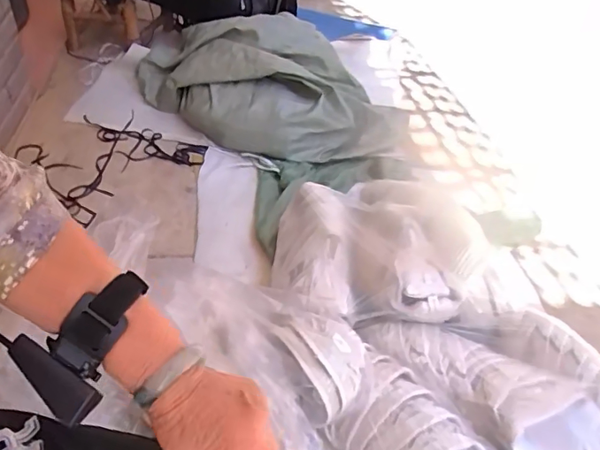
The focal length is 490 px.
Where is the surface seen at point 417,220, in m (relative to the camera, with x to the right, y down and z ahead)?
(0.228, -0.010, 1.017)

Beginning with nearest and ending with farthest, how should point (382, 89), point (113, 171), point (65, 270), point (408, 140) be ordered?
point (65, 270) → point (113, 171) → point (408, 140) → point (382, 89)

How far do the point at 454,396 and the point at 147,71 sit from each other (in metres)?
1.341

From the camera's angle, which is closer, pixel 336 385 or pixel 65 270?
pixel 65 270

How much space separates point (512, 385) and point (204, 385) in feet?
2.084

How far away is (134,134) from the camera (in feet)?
4.618

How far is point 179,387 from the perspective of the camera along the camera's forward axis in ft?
1.064

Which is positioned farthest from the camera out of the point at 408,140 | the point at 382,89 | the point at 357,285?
the point at 382,89

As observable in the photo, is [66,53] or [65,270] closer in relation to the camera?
[65,270]

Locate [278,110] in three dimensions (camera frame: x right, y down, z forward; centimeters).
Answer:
(-6.3, -31.3, 134.4)

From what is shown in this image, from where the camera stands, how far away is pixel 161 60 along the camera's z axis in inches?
62.43

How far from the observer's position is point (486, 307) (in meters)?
0.980

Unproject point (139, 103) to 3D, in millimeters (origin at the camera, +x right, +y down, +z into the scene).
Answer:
(-532, -402, 1570)

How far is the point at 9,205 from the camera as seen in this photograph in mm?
287

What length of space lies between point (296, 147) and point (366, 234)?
515 millimetres

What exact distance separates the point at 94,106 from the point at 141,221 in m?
0.881

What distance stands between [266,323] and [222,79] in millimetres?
889

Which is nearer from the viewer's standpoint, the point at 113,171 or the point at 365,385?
the point at 365,385

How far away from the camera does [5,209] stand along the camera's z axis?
286 millimetres

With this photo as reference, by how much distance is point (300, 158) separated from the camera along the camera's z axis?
1415 mm

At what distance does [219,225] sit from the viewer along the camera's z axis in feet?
3.858

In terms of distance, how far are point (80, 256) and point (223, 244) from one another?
823 millimetres

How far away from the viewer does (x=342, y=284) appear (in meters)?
0.910
